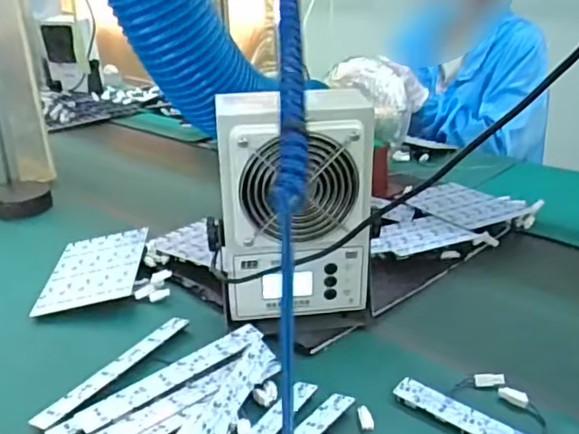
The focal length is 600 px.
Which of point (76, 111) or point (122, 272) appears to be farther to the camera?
point (76, 111)

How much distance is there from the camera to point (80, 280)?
753 millimetres

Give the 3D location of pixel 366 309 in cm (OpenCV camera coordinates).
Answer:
(8.6, 10.4, 66.7)

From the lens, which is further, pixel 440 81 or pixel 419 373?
pixel 440 81

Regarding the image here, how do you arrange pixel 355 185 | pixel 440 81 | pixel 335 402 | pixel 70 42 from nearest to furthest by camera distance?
pixel 335 402
pixel 355 185
pixel 440 81
pixel 70 42

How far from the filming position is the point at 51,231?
1005mm

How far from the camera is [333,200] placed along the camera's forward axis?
589 millimetres

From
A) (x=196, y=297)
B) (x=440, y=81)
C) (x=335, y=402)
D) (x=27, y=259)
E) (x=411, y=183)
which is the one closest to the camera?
(x=335, y=402)

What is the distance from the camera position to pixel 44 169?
114.9cm

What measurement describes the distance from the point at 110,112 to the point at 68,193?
28.36 inches

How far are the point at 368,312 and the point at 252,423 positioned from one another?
0.198 meters

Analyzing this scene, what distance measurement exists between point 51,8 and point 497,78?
157.1cm

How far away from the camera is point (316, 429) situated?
1.659 feet

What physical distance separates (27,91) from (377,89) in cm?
66.8

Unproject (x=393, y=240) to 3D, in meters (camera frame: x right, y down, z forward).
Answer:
(0.145, 0.034, 0.834)

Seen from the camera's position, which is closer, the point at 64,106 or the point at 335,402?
the point at 335,402

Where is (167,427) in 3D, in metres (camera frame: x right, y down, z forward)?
(-0.103, 0.177, 0.503)

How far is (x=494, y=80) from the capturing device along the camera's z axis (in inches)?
55.33

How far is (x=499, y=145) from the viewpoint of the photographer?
130.9cm

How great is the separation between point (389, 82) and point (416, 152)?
0.626ft

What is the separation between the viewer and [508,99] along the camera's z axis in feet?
4.509

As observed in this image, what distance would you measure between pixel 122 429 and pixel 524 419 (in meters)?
0.350

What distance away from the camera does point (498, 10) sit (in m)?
1.464
